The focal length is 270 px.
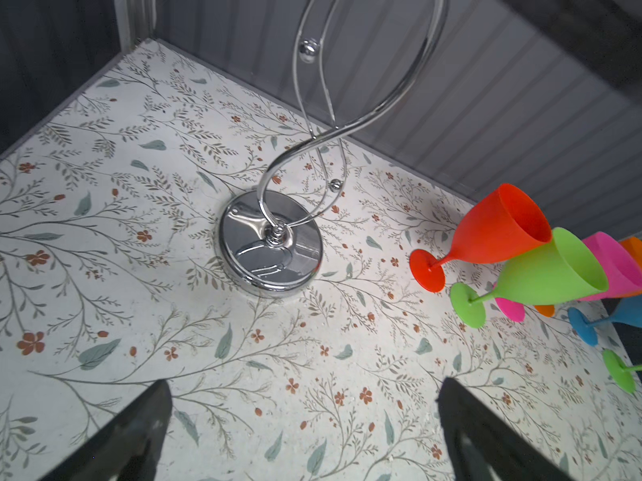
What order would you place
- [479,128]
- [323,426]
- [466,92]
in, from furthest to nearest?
[479,128] > [466,92] > [323,426]

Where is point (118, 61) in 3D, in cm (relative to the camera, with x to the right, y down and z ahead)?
(-31.4, -26.0, 39.8)

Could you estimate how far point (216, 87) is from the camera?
46.4cm

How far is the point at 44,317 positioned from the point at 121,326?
61mm

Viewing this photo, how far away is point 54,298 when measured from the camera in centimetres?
23.4

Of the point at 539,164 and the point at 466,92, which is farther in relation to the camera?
the point at 539,164

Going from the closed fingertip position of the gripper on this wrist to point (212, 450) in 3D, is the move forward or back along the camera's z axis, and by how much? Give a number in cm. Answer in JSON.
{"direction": "forward", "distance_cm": 14.3}

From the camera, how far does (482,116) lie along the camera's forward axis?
547 millimetres

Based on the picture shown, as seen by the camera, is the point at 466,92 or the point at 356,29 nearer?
the point at 356,29

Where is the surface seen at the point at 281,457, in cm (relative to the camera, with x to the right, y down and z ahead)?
(-3.9, 19.6, 25.8)

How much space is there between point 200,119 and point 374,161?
1.110 ft

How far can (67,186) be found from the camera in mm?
282

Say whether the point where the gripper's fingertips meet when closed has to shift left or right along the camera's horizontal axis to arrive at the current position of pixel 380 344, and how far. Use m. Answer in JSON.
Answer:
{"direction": "right", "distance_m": 0.085}

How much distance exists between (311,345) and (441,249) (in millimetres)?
326

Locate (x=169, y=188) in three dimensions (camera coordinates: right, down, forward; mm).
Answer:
(-197, -63, 338)

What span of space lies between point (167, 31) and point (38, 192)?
15.13 inches

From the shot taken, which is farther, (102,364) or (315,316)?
(315,316)

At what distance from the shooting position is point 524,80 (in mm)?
492

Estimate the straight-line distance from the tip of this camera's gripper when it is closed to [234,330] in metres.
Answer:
0.223

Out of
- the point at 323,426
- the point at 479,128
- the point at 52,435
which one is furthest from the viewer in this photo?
the point at 479,128

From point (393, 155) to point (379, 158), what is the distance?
7.5 centimetres

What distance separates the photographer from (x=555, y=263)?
1.143 ft

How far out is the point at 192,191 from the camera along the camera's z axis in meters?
0.350

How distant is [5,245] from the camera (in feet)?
0.771

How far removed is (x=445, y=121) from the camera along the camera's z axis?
22.11 inches

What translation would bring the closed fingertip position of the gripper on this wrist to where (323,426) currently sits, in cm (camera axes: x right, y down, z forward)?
(0.8, 13.4, 19.4)

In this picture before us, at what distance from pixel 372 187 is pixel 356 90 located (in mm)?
182
